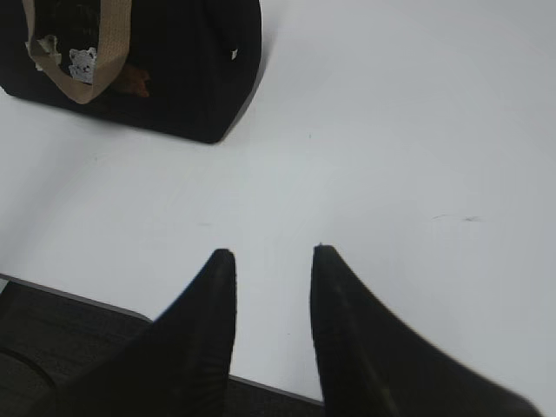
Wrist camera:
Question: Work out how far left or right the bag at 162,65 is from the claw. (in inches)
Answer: Left: 3.7 in

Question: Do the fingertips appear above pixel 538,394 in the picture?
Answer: Yes

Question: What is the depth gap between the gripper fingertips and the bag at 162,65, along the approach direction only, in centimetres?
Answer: 29.6 cm

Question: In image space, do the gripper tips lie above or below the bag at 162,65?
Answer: Below

